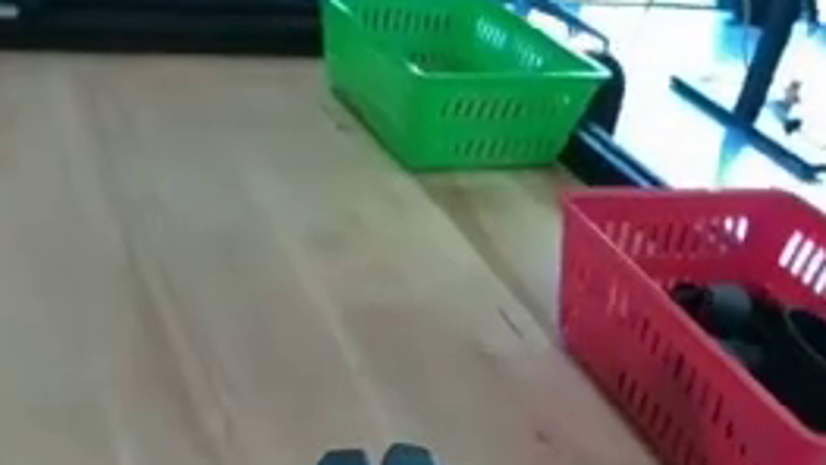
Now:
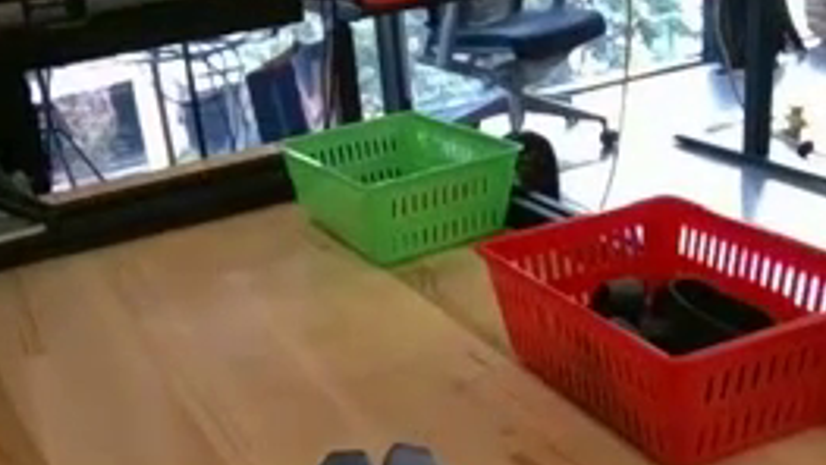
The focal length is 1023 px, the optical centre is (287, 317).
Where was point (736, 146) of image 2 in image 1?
[727, 103]
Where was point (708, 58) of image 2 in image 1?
[722, 5]
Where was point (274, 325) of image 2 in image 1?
[273, 212]
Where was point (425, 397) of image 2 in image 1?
[445, 361]
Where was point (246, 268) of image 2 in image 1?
[248, 128]
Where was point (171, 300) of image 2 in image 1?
[152, 144]
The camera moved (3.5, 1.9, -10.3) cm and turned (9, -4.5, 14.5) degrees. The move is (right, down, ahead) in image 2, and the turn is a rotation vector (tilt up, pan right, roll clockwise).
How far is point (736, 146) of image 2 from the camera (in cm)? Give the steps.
In image 1: (727, 103)
Lens distortion: small
Corrected for the turn = (727, 103) rotated by (-9, 4.5, -14.5) degrees = (762, 147)
Shift in x = 762 - 736 = 26 px
Pixels from centre = 762 - 287 = 475 px
Depth = (focal length * move right - pixels from centre * move ahead) / shift = (1023 * 3.5 - 475 * (-10.3)) / 26 = (3580.5 - (-4892.5)) / 26 = 8473 / 26 = 325.9 cm
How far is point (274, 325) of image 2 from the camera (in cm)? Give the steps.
In image 1: (273, 212)
Lens distortion: small
Corrected for the turn = (273, 212) rotated by (-9, 4.5, -14.5) degrees = (347, 368)
Shift in x = 347 - 274 = 73 px
Pixels from centre = 347 - 287 = 60 px
Depth = (focal length * move right - pixels from centre * move ahead) / shift = (1023 * 3.5 - 60 * (-10.3)) / 73 = (3580.5 - (-618)) / 73 = 4198.5 / 73 = 57.5 cm
